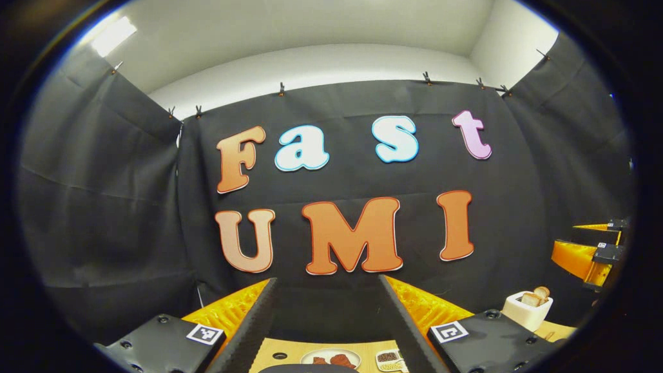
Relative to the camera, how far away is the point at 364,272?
69.6cm

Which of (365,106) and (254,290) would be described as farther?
(365,106)

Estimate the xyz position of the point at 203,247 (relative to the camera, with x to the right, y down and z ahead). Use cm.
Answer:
(-65.2, 35.1, 86.1)

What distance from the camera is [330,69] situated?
1.386 meters

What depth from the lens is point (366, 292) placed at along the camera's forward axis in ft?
2.218

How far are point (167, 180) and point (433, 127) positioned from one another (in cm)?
133.3

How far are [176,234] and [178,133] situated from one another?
0.710 meters

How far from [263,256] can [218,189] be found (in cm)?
43.9

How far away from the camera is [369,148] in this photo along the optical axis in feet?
2.700

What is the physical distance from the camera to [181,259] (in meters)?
0.761

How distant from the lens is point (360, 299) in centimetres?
67.3

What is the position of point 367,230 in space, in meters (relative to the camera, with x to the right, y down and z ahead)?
(0.132, 0.182, 0.724)

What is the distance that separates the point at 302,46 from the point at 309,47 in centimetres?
15.9

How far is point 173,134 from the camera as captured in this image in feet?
3.086

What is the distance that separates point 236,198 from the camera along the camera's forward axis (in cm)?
87.6

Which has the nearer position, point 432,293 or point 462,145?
point 432,293

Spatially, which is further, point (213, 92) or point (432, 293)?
point (213, 92)
